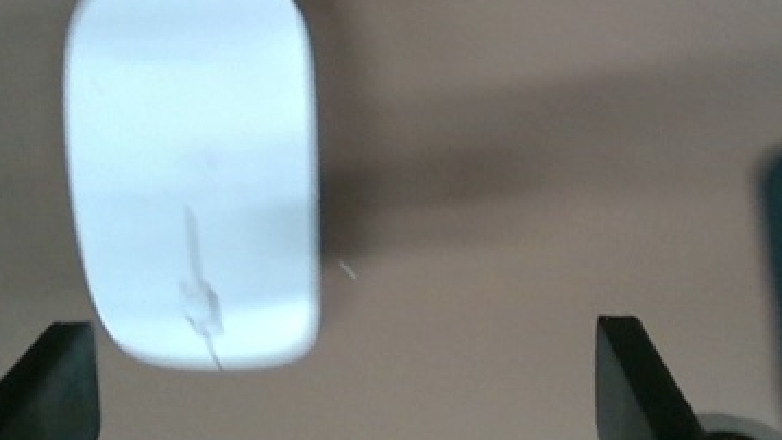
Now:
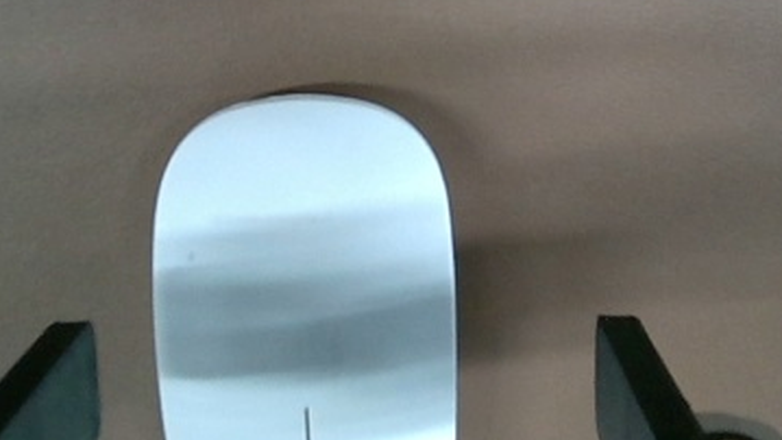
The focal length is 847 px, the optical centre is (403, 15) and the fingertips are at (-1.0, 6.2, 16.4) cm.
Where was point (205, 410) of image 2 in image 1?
[112, 217]
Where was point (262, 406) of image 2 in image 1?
[157, 216]
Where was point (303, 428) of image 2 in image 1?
[186, 223]
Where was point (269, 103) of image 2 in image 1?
out of view
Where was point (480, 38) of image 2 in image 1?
out of view
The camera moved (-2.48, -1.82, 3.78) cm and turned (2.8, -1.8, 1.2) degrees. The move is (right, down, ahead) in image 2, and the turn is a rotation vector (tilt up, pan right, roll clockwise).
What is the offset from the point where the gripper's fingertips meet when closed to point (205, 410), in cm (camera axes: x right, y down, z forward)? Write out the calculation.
In image 1: (112, 217)
Lens distortion: small
Without the rotation = (112, 217) rotated by (-2.8, 1.8, -1.2) degrees = (143, 265)
Parallax in y = 265 - 410 = -145 px
Pixels from centre = 265 - 15 = 250 px
Depth = (focal length * move down - pixels from centre * move ahead) / parallax = (847 * (-1.82) - 250 * 3.78) / (-145) = (-1541.54 - 945) / (-145) = -2486.54 / (-145) = 17.1 cm
Right of the camera = (x - centre x) * depth / focal length = (205 - 403) * 17.1 / 847 = -4.0 cm
Down from the camera = (y - centre y) * depth / focal length = (410 - 15) * 17.1 / 847 = 8.0 cm
From the fingertips = (right, down, depth) - fingertips = (-4.0, 8.0, 17.1) - (-1.0, 6.2, 16.4) = (-3.0, 1.8, 0.7) cm
If I closed now, would that point be between the fingertips? no
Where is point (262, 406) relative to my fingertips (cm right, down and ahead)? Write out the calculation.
In image 1: (157, 216)
Lens distortion: small
Without the rotation = (157, 216) rotated by (-2.8, 1.8, -1.2) degrees = (187, 263)
Parallax in y = 263 - 406 = -143 px
Pixels from centre = 263 - 15 = 248 px
Depth = (focal length * move down - pixels from centre * move ahead) / parallax = (847 * (-1.82) - 248 * 3.78) / (-143) = (-1541.54 - 937.44) / (-143) = -2478.98 / (-143) = 17.3 cm
Right of the camera = (x - centre x) * depth / focal length = (262 - 403) * 17.3 / 847 = -2.9 cm
Down from the camera = (y - centre y) * depth / focal length = (406 - 15) * 17.3 / 847 = 8.0 cm
From the fingertips = (right, down, depth) - fingertips = (-2.9, 8.0, 17.3) - (-1.0, 6.2, 16.4) = (-1.9, 1.8, 0.9) cm
If I closed now, would that point be between the fingertips? no
